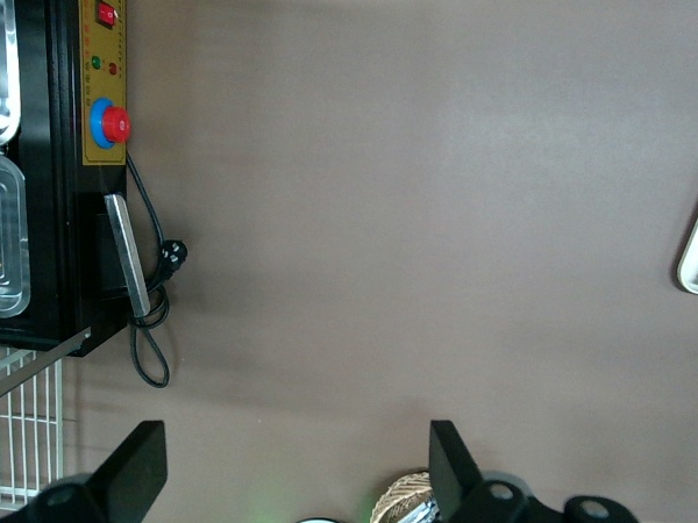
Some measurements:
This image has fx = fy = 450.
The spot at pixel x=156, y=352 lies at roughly 66 centimetres from the camera.
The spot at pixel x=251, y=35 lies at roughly 55 centimetres from the camera.
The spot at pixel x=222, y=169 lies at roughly 59 centimetres from the camera.
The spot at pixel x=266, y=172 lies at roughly 59 centimetres from the camera.
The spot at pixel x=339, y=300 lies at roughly 62 centimetres from the camera.
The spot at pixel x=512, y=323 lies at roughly 62 centimetres from the camera.
